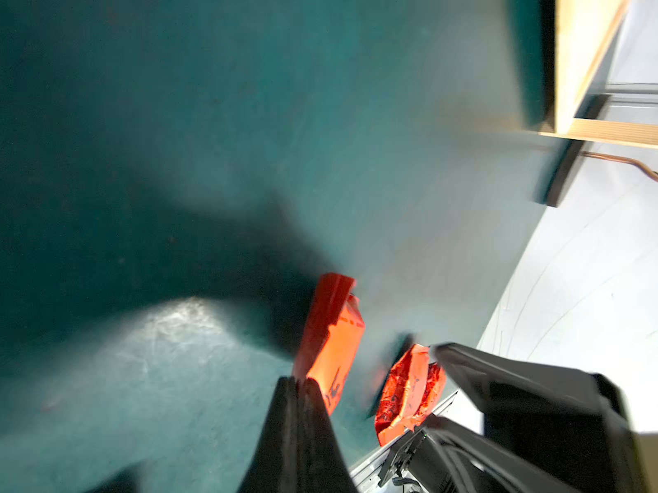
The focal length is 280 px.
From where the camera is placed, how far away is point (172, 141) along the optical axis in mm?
72

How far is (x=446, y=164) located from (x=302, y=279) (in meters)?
0.138

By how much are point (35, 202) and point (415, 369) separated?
308 mm

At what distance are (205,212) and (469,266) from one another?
1.151 ft

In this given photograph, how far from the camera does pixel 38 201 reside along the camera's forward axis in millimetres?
56

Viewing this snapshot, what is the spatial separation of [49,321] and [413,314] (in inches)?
10.43

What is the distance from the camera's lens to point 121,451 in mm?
96

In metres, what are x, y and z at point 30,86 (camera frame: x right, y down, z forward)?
(-0.061, -0.031, 0.049)

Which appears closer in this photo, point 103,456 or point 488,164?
point 103,456

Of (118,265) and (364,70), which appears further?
(364,70)

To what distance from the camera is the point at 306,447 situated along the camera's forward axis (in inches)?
2.73

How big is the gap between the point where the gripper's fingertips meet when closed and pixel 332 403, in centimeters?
2.9

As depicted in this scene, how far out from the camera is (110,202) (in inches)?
2.62

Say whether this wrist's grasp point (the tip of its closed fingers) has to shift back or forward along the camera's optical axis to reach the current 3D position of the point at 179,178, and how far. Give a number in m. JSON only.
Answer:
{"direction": "back", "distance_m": 0.019}

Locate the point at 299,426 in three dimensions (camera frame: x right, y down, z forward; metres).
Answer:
(-0.008, 0.044, 0.074)

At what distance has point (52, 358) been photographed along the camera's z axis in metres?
0.069

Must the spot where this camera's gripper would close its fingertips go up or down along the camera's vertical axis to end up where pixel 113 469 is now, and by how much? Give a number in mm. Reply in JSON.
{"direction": "down", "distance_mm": 30}

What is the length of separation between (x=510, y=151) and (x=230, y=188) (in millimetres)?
319

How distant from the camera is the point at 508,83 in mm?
235

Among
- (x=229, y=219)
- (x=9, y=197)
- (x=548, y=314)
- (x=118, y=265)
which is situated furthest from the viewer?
(x=548, y=314)

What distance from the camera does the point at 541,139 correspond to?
1.284 feet

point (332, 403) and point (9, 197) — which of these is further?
point (332, 403)

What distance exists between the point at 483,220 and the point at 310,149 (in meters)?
0.282

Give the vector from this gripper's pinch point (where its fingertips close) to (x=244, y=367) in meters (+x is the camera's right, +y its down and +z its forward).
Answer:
(-0.030, 0.006, 0.033)

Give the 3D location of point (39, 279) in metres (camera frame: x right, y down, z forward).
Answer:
(-0.072, 0.008, 0.061)

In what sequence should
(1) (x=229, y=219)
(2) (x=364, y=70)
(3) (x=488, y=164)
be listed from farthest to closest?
1. (3) (x=488, y=164)
2. (2) (x=364, y=70)
3. (1) (x=229, y=219)

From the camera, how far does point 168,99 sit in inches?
2.68
